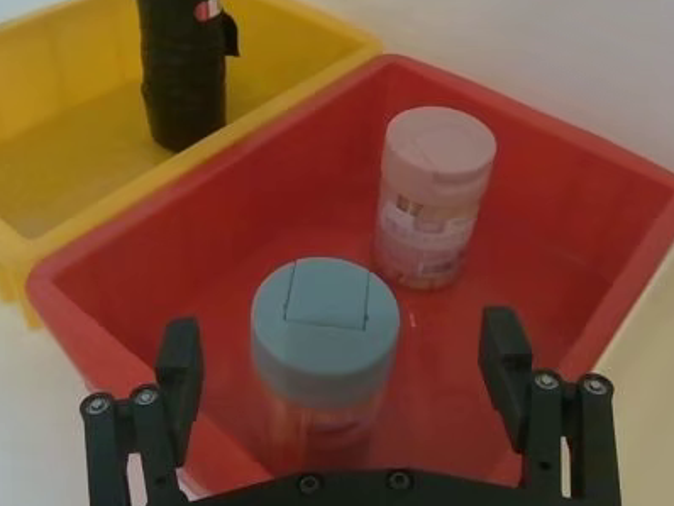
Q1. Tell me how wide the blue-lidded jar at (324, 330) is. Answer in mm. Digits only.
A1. 45

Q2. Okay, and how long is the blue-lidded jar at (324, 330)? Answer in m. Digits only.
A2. 0.071

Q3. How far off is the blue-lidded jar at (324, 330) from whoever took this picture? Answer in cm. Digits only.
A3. 21.3

